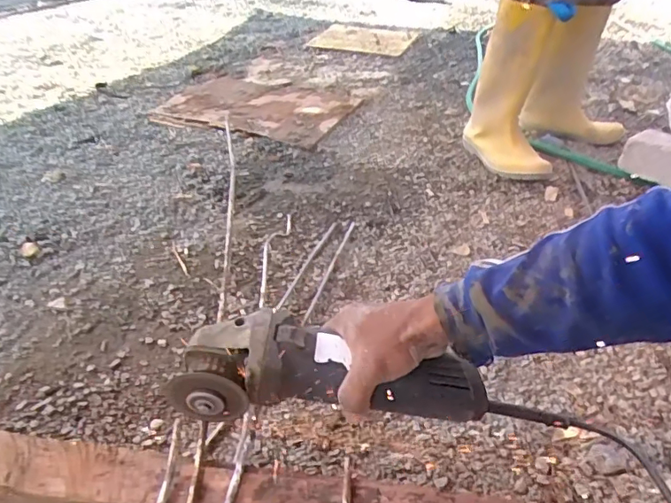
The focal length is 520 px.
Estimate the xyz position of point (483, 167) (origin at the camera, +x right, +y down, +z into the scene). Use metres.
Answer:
(0.344, -0.194, 1.213)

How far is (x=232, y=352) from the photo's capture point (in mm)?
429

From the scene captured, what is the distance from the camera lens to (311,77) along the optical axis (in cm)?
169.9

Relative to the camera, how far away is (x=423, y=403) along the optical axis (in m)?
0.457

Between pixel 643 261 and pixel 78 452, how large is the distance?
45.4cm

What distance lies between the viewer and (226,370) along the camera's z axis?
0.431 metres

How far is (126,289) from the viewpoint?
2.503 feet

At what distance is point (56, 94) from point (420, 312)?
4.170 feet

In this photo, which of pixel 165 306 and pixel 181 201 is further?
pixel 181 201

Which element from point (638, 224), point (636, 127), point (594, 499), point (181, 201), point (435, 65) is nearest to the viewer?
point (638, 224)

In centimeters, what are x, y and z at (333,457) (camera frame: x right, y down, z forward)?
(-0.2, 21.9, 55.7)

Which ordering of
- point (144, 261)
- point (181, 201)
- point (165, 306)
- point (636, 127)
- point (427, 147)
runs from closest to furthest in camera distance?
point (165, 306) < point (144, 261) < point (181, 201) < point (427, 147) < point (636, 127)

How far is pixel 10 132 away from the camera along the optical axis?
115.2cm

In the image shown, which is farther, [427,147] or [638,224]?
[427,147]

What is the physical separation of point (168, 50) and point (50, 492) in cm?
164.0

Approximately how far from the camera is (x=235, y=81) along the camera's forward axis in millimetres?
1535

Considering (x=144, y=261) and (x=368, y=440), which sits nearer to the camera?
(x=368, y=440)

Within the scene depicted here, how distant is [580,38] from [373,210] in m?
0.698

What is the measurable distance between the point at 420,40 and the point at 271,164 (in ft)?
4.943

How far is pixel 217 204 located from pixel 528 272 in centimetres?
69.2

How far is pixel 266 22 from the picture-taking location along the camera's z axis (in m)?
2.251

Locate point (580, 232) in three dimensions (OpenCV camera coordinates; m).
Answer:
(0.182, -0.014, 0.388)

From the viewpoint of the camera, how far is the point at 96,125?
1210 mm
